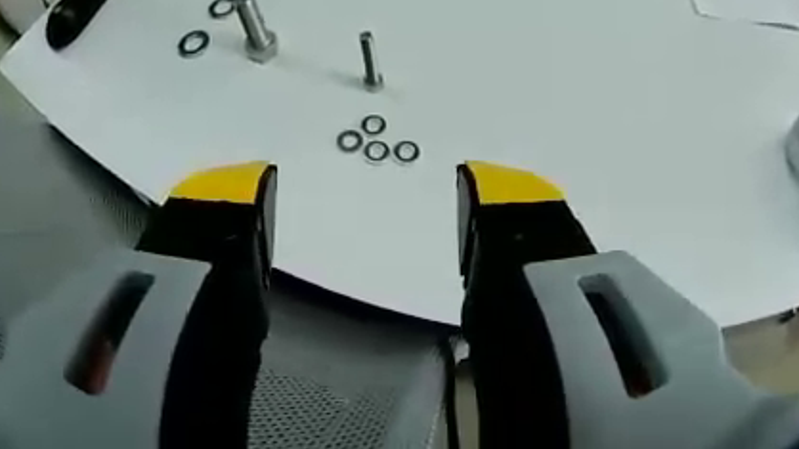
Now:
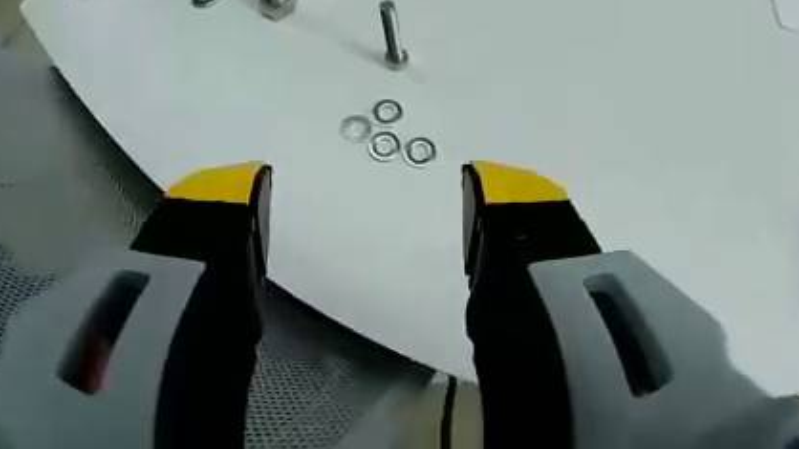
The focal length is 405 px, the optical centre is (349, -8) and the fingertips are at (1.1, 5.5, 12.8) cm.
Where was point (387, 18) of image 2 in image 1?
[366, 46]
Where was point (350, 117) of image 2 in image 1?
[344, 132]
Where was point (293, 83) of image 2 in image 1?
[287, 111]
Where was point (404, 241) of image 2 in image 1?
[405, 224]
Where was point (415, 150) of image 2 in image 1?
[403, 151]
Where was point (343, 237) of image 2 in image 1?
[352, 229]
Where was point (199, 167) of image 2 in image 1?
[204, 167]
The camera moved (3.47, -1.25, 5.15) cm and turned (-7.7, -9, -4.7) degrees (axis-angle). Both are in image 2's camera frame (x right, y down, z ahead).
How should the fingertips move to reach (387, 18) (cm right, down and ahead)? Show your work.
Match in image 1: (366, 46)
Lens distortion: small
Corrected for the turn = (366, 46) rotated by (7.7, 9, 4.7) degrees = (428, -4)
Disparity in x = 428 - 387 = 41 px
Pixels from centre = 428 - 349 = 79 px
Depth = (focal length * move right - pixels from centre * move ahead) / disparity = (405 * 3.47 - 79 * 5.15) / 41 = (1405.35 - 406.85) / 41 = 998.5 / 41 = 24.4 cm
Right of the camera = (x - centre x) * depth / focal length = (387 - 349) * 24.4 / 405 = 2.3 cm
Down from the camera = (y - centre y) * depth / focal length = (18 - (-8)) * 24.4 / 405 = 1.6 cm
From the fingertips = (right, down, depth) - fingertips = (2.3, 1.6, 24.4) - (1.1, 5.5, 12.8) = (1.2, -3.9, 11.6) cm
Is that point where the fingertips would close? no
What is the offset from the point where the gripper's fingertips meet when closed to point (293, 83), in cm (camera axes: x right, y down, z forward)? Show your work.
Match in image 1: (287, 111)
Lens distortion: small
Corrected for the turn = (287, 111) rotated by (7.7, 9, 4.7) degrees = (345, 50)
Disparity in x = 345 - 293 = 52 px
Pixels from centre = 345 - 349 = -4 px
Depth = (focal length * move right - pixels from centre * move ahead) / disparity = (405 * 3.47 - (-4) * 5.15) / 52 = (1405.35 - (-20.6)) / 52 = 1425.95 / 52 = 27.4 cm
Right of the camera ~ -3.9 cm
Down from the camera ~ 6.3 cm
From the fingertips = (right, down, depth) - fingertips = (-3.9, 6.3, 27.4) - (1.1, 5.5, 12.8) = (-5.0, 0.8, 14.6) cm
Is that point where the fingertips would close? no
